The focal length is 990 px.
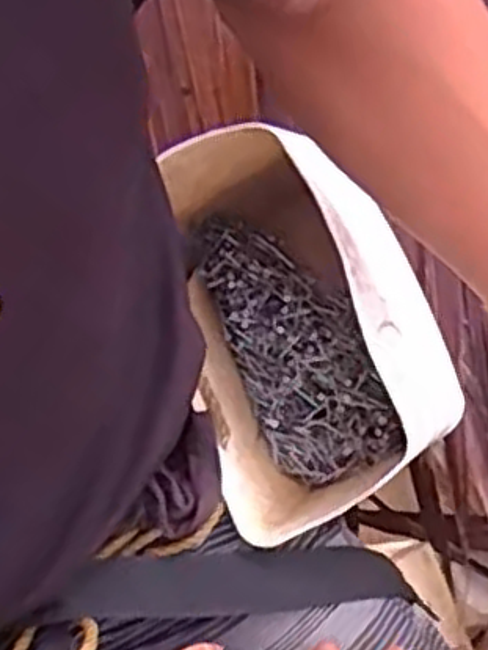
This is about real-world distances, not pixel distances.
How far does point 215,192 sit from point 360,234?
0.110 meters

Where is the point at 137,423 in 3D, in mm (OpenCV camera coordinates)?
(-43, 40, 403)

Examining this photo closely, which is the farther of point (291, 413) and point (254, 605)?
point (291, 413)

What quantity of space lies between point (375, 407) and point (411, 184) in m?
0.182

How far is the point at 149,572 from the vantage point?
0.475 m

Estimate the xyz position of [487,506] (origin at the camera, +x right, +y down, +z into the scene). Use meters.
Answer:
(0.158, 0.118, 0.626)

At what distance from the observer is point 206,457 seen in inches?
19.08

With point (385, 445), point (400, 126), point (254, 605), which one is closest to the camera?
point (400, 126)

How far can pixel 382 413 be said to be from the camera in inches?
21.88

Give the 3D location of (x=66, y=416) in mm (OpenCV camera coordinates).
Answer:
(-60, 31, 339)

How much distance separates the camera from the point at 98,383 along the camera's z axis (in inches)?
13.25

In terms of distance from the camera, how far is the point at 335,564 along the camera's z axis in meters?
0.526

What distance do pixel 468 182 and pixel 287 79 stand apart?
0.275 feet

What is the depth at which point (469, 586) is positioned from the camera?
2.150 feet

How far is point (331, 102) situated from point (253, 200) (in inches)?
7.62

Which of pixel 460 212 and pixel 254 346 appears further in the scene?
pixel 254 346

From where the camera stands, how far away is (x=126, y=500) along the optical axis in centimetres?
44.6

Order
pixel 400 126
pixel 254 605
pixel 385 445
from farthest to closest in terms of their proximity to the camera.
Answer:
pixel 385 445, pixel 254 605, pixel 400 126

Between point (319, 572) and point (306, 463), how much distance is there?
72 millimetres

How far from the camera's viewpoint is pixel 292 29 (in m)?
0.383

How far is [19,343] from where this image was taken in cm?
29.1
